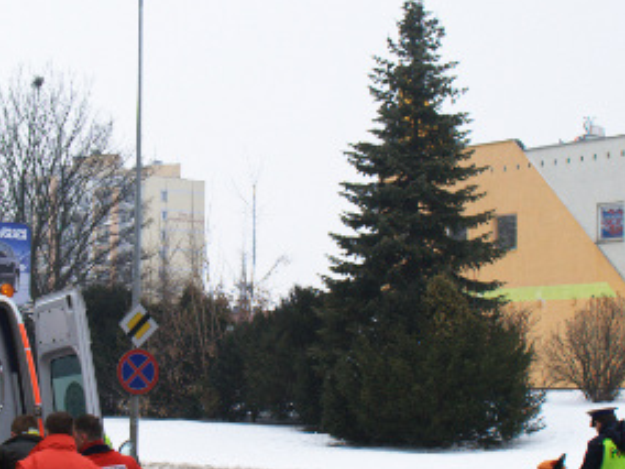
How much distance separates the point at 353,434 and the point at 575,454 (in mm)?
6356

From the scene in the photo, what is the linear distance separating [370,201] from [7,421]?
30.0 metres

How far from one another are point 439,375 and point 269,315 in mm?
8849

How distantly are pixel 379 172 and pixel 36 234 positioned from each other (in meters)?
13.9

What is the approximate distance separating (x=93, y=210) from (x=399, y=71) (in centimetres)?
1338

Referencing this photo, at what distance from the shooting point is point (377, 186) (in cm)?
4045

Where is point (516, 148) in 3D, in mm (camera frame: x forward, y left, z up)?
(58843, -8405, 3542)

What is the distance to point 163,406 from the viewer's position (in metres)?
48.2

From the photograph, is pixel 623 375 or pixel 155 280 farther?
pixel 155 280

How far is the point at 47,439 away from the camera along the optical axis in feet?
26.4

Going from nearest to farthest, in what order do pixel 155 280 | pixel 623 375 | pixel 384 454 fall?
pixel 384 454 → pixel 623 375 → pixel 155 280

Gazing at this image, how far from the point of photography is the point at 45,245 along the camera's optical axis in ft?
158

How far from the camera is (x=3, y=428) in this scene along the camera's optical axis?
10446 mm

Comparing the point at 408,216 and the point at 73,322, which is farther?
the point at 408,216

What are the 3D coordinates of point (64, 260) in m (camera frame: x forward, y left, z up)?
(48.46, 8.59, -0.91)

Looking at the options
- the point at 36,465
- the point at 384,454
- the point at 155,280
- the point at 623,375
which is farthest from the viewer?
the point at 155,280

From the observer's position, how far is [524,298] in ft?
190

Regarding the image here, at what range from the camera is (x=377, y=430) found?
3664 cm

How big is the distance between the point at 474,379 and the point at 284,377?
27.7ft

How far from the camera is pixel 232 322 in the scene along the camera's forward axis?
158 feet

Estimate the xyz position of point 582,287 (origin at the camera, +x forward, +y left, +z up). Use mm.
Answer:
(56436, -10683, -2107)

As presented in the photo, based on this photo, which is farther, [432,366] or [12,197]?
[12,197]

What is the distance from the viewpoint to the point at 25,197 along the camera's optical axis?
157 feet
